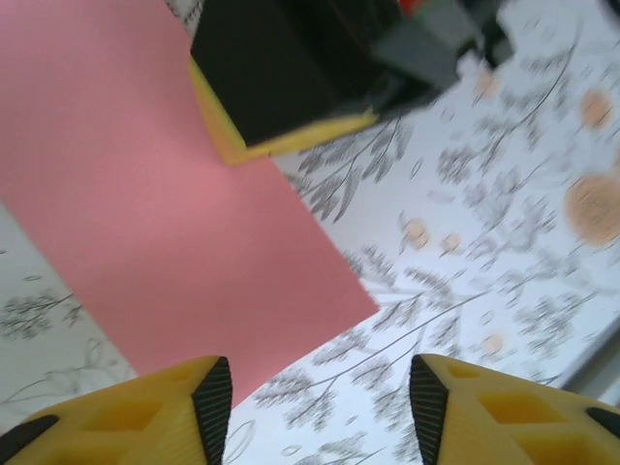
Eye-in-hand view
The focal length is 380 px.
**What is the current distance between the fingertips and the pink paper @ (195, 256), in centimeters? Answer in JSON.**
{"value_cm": 8.2}

